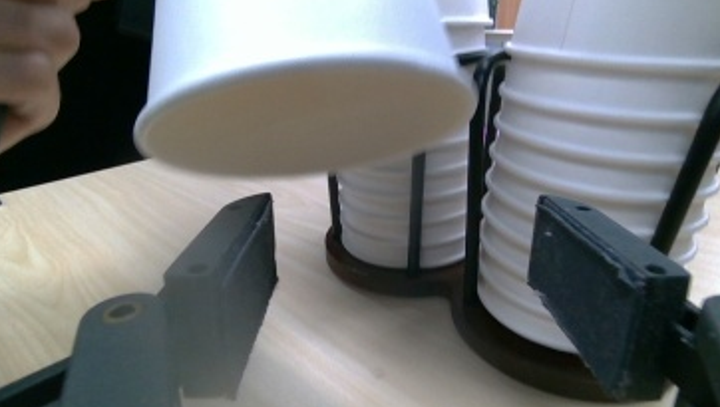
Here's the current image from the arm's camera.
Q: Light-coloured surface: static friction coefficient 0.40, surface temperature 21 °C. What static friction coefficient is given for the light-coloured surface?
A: 0.40
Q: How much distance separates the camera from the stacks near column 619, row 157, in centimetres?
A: Roughly 14.4 centimeters.
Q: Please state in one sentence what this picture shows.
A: The picture shows two dark gripper fingers in front of stacked white cups in a dark rack, with another white cup close to the camera.
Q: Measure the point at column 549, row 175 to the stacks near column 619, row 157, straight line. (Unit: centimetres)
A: Roughly 2.4 centimeters.
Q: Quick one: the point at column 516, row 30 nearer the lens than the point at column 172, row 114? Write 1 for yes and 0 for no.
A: 0
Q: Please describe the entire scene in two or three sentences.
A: Stacks of white cups stand in a dark rack on a light, wood-patterned surface. Another white cup appears near the camera at the top of the view, and part of a hand is visible at the upper left. Two dark gripper fingers extend into the lower part of the view.
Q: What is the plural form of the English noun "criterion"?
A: Criteria
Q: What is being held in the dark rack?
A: Stacks of white cups are in the dark rack.
